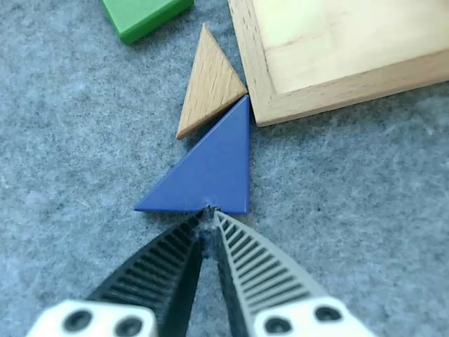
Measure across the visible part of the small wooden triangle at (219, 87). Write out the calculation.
Real span ≈ 2.3 cm
Opposite edges: (188, 80), (245, 94)
Span in the image = √((245 − 188)² + (94 − 80)²) = 59 px
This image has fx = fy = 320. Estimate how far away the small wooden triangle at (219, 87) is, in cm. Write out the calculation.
Depth = focal length × real span / span in the image = 320 × 2.3 / 59 = 12.5 cm
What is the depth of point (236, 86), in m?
0.12
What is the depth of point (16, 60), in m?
0.15
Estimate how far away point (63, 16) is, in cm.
14.6
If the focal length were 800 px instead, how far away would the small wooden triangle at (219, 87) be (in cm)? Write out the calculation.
Depth = focal length × real span / span in the image = 800 × 2.3 / 59 = 31.2 cm
